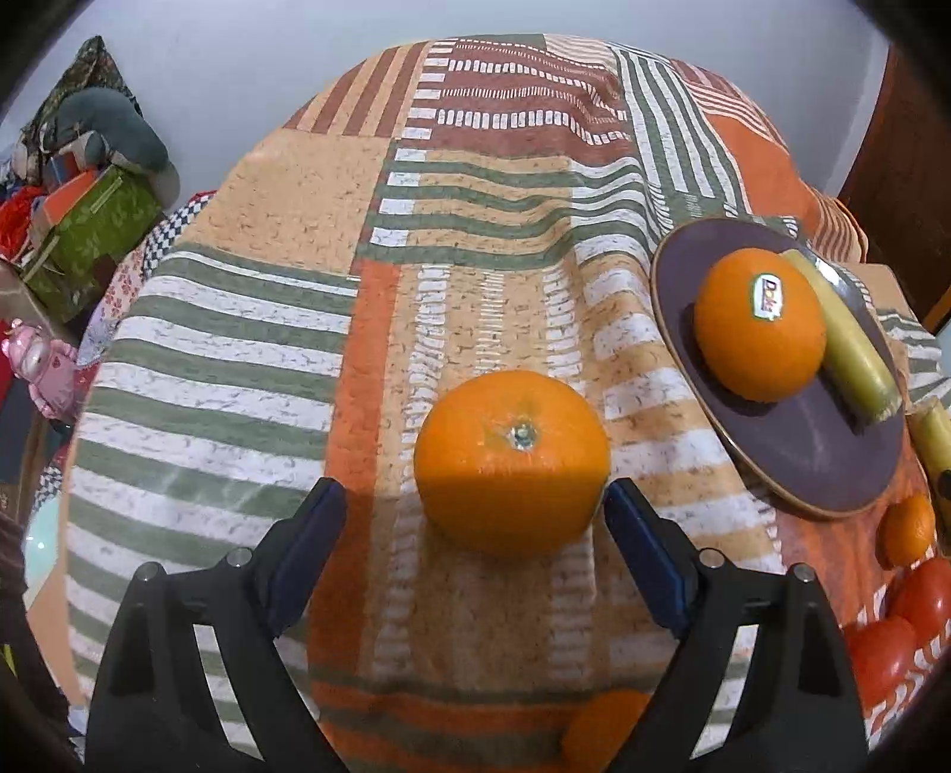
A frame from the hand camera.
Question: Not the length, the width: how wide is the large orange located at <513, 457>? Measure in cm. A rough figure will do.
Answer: ~6 centimetres

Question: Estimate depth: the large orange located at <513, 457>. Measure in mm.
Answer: ~98 millimetres

